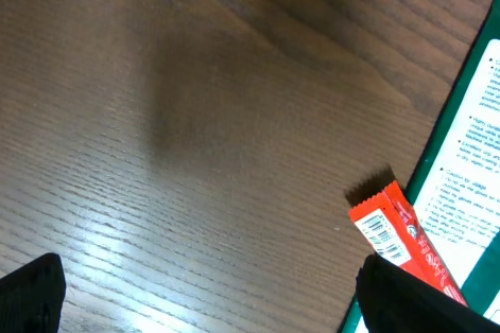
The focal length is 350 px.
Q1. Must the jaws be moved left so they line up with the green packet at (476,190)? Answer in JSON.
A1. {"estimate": false}

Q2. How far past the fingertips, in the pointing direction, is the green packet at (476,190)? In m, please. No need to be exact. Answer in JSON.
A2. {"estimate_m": 0.10}

